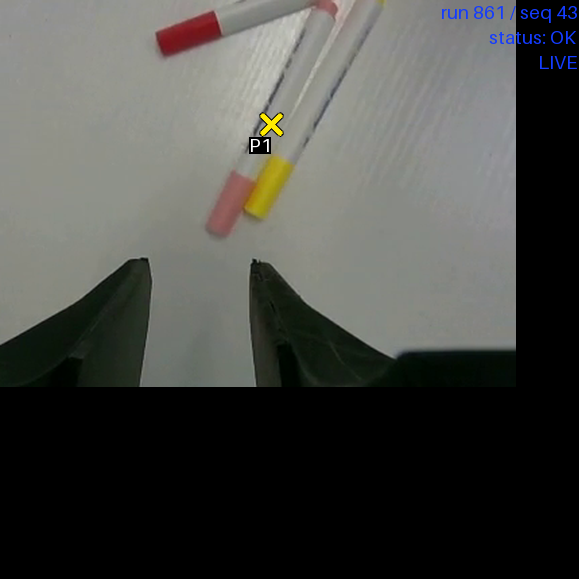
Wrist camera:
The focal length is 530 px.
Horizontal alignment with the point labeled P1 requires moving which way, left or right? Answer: right
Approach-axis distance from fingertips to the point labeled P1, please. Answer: approx. 4.4 inches
